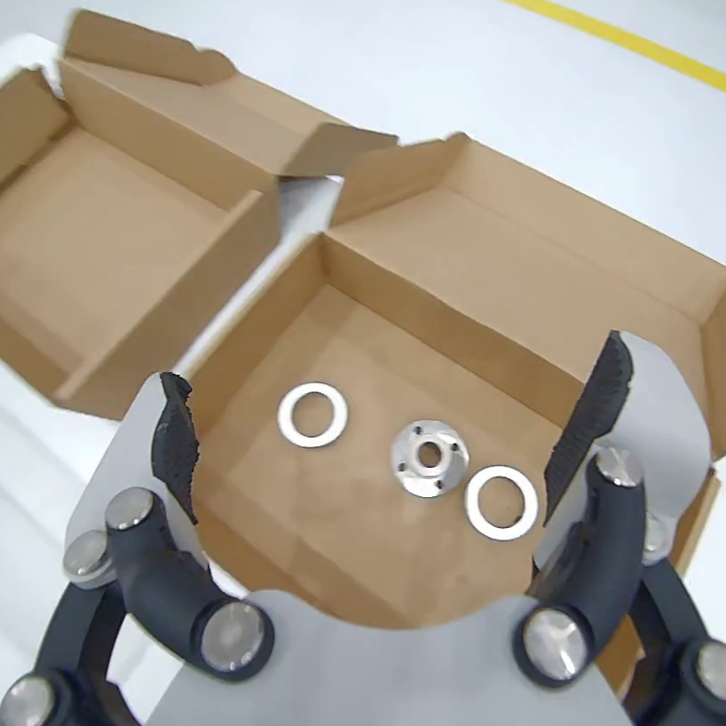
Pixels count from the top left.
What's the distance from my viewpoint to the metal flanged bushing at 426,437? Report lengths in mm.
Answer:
Roughly 316 mm.
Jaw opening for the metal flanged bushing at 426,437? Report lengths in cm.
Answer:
Roughly 6 cm.
